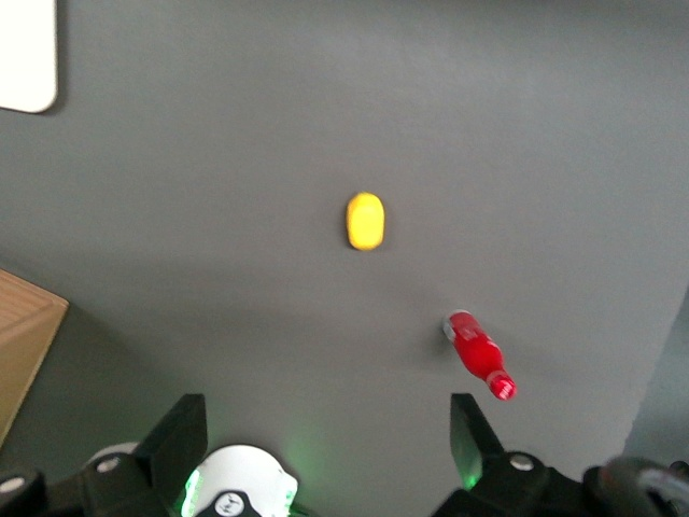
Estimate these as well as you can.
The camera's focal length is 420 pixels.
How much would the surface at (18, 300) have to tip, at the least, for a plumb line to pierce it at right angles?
90°

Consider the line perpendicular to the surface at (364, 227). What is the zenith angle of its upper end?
5°

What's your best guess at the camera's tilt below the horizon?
74°

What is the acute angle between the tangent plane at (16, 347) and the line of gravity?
1°

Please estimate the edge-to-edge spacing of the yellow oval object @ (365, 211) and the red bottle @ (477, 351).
6.5 in

